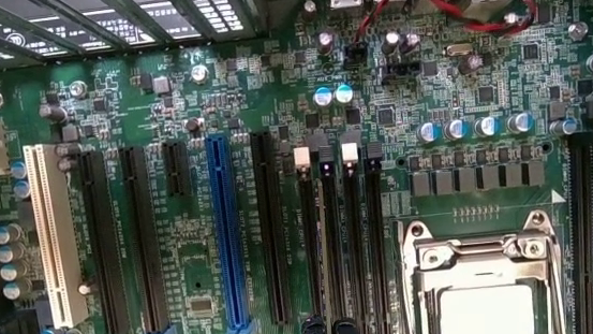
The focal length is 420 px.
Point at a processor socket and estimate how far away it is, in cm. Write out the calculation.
Location: (485, 317)
Opposite edges: (405, 315), (562, 306)
Apparent size = √((562 - 405)² + (315 - 306)²) = 157 px
True size ≈ 7.3 cm
Distance from the camera = focal length × true size / apparent size = 420 × 7.3 / 157 = 19.5 cm
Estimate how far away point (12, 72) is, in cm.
19.7
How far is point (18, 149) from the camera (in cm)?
20.1
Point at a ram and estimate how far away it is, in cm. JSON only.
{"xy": [325, 263], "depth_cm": 19.8}
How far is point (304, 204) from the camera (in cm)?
19.5
